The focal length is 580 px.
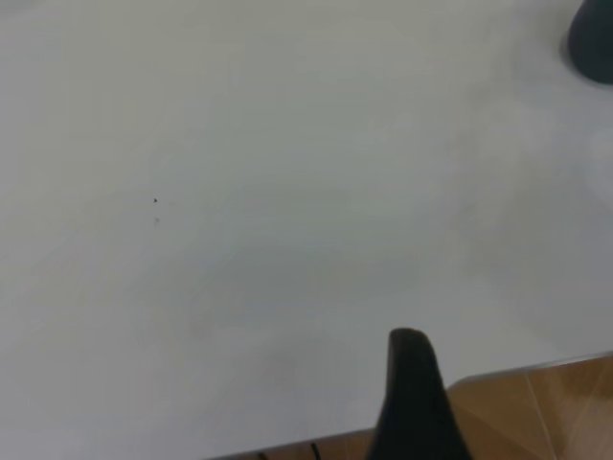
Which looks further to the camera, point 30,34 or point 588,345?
point 30,34

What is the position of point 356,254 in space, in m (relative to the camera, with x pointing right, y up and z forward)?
(0.038, -0.015, 0.511)

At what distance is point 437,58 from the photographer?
607mm

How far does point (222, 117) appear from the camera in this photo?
0.582 metres

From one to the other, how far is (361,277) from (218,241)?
0.131m

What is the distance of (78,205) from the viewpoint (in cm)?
54.1

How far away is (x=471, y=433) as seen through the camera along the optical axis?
1.524 m

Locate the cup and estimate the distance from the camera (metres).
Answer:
[594, 38], 0.559 metres

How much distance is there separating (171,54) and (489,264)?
1.267 ft

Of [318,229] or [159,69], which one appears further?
[159,69]

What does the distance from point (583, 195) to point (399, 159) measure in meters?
0.166

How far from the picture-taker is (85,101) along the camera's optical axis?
595mm

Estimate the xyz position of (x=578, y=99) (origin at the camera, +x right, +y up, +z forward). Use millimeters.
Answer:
(260, 135, 579)

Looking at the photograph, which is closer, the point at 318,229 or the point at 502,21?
the point at 318,229

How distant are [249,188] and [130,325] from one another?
160 millimetres

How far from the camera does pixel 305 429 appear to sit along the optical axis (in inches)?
17.59

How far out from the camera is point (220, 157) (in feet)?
1.840

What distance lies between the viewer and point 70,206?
54.1 centimetres
